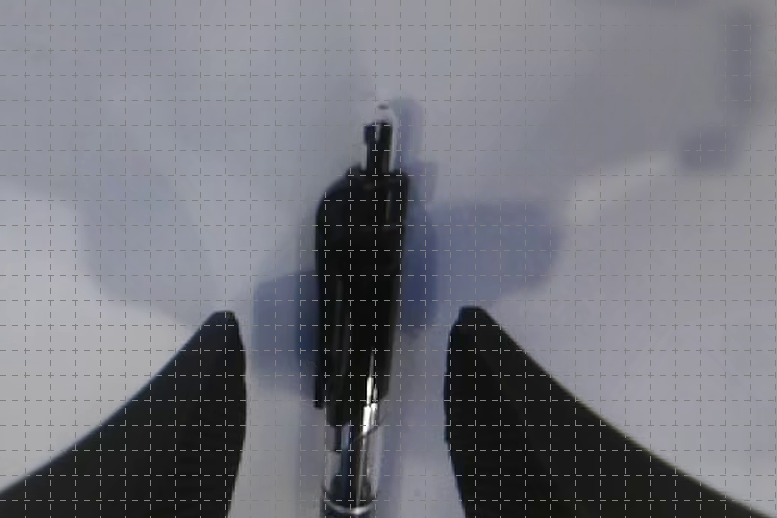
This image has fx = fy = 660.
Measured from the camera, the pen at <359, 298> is 12 centimeters away.
